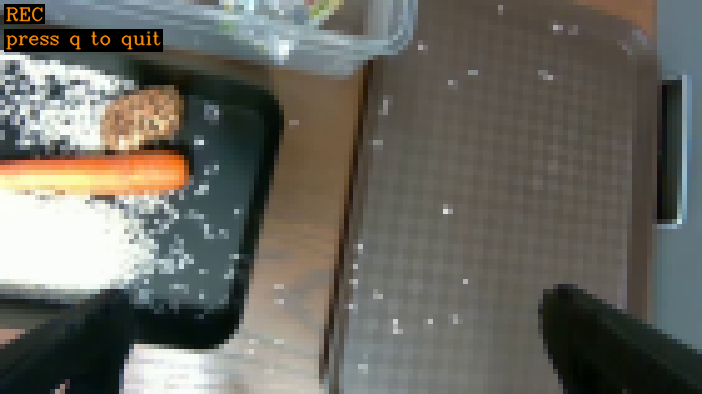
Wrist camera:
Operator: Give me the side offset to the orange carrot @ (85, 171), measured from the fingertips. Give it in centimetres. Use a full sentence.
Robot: The side-to-side move that centers the gripper on the orange carrot @ (85, 171) is 17.4 centimetres left.
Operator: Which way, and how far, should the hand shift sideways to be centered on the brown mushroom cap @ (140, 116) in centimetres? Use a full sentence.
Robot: To line the gripper up with the brown mushroom cap @ (140, 116), it needs to move 14.1 centimetres left.
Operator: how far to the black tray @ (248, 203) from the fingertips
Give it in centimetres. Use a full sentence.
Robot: The gap between the jaw tips and the black tray @ (248, 203) is about 25.1 centimetres.
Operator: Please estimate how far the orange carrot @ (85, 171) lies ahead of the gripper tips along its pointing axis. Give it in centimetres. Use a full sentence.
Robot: Looking down the gripper's axis, the fingertips are behind the orange carrot @ (85, 171) by 18.8 centimetres.
